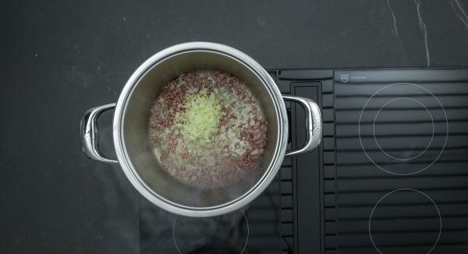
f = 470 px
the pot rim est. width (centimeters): 25.8
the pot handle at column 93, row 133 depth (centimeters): 74.4
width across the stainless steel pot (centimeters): 37.0
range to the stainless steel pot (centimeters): 78.0
